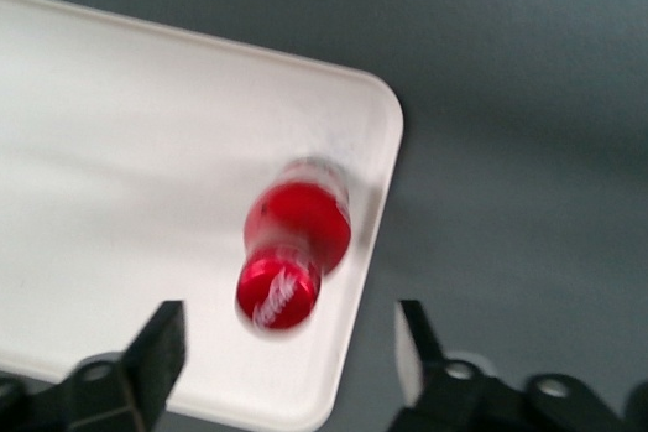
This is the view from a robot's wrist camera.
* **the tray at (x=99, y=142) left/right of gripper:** left
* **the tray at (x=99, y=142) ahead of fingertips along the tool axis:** 0.184 m
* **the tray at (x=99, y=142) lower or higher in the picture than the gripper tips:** higher
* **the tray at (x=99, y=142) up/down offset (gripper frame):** 0.039 m up
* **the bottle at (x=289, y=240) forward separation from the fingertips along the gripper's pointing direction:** 0.033 m
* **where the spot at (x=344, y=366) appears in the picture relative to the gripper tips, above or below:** below
